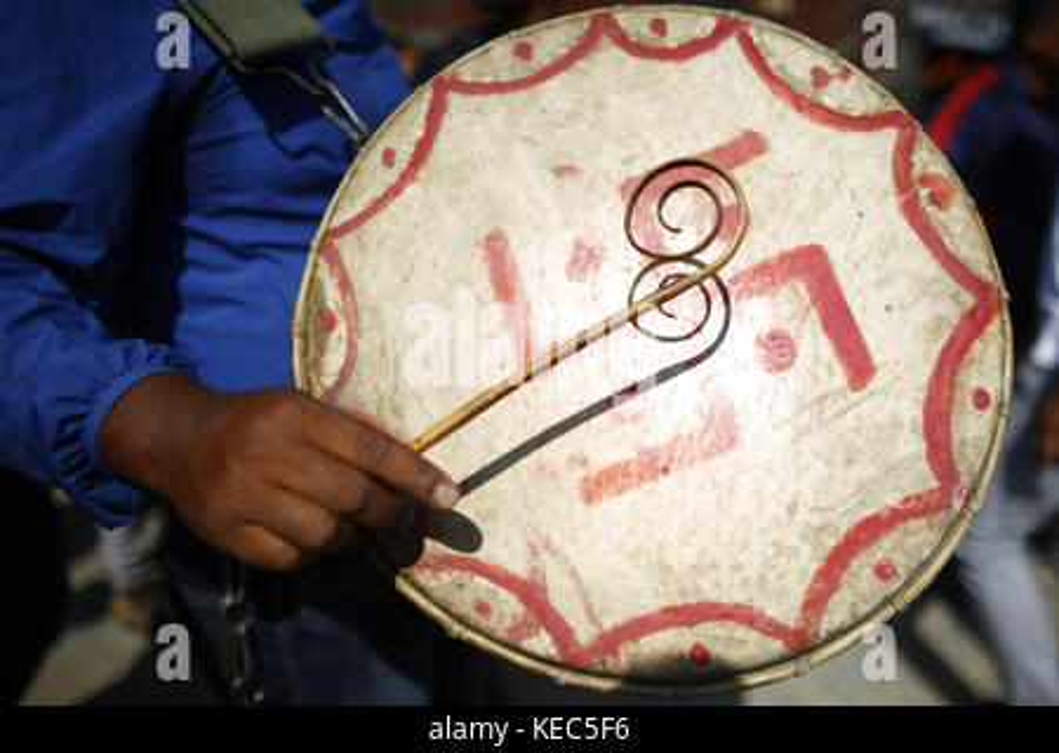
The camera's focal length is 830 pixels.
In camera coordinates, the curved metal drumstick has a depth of 40 cm.
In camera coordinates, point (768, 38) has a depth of 43 cm.
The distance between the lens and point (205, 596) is 53 cm.
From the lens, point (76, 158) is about 39 cm away.
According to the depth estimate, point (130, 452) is 38 cm from the camera.
